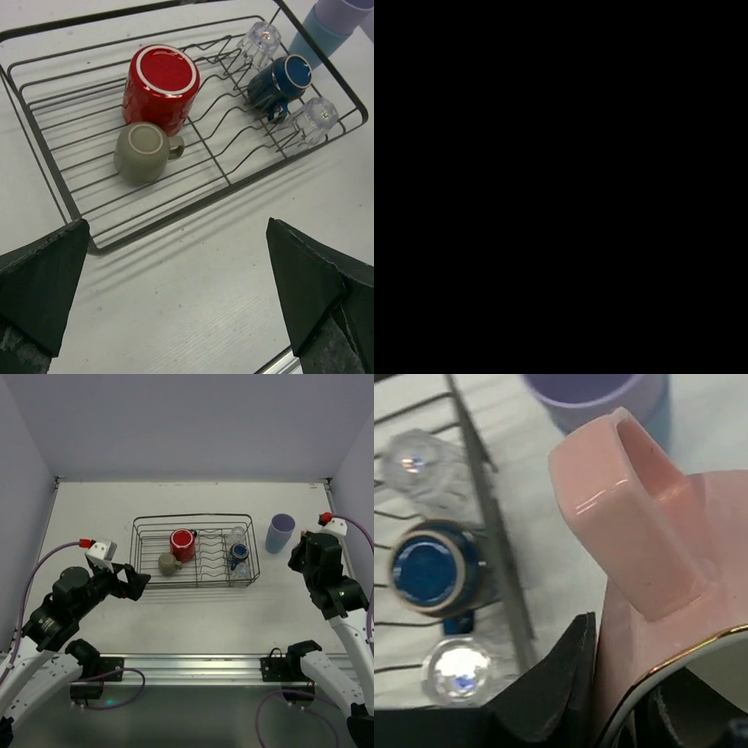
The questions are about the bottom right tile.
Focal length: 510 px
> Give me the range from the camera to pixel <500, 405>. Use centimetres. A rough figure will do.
44 cm.
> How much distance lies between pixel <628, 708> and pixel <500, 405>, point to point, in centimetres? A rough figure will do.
39 cm.
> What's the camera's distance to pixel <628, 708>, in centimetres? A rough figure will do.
9 cm.
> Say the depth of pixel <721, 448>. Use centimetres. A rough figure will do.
38 cm.
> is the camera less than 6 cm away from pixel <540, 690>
No.
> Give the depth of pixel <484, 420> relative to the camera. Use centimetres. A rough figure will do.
44 cm.
